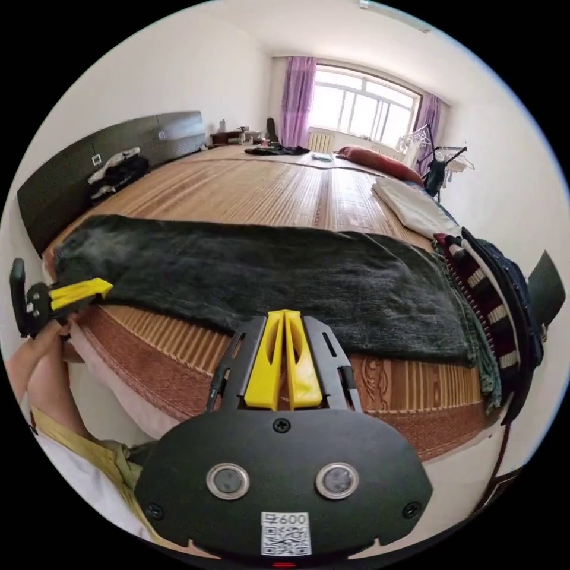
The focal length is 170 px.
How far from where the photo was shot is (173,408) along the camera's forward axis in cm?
14.9

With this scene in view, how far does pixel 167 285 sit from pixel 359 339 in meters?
0.300

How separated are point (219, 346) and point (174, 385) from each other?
79mm

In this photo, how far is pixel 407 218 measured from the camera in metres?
0.437

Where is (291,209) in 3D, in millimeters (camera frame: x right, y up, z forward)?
(16, 233, 432)

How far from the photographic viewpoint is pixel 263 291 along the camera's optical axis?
0.251m

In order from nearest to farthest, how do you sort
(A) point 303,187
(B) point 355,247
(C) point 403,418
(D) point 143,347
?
(C) point 403,418, (D) point 143,347, (B) point 355,247, (A) point 303,187

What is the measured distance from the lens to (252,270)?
0.275 metres

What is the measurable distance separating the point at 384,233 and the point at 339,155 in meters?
1.231

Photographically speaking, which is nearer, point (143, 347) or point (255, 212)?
point (143, 347)

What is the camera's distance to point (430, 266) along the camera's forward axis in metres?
0.280

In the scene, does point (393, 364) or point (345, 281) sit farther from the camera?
point (345, 281)

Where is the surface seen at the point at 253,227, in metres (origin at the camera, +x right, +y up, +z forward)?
(-0.069, 0.140, 0.336)

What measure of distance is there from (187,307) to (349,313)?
9.01 inches

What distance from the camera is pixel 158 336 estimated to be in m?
0.197

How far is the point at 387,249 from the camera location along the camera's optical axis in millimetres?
295

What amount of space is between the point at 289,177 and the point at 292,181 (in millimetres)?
63

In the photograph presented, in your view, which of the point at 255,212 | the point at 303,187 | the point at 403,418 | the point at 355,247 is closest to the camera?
the point at 403,418

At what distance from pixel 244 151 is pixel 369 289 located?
1.514 m

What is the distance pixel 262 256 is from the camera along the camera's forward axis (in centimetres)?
29.5

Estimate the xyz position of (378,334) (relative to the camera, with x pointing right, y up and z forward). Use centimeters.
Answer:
(11.8, -5.2, 19.3)

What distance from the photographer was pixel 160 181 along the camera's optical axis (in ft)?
2.113

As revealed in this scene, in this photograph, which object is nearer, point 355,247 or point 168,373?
point 168,373
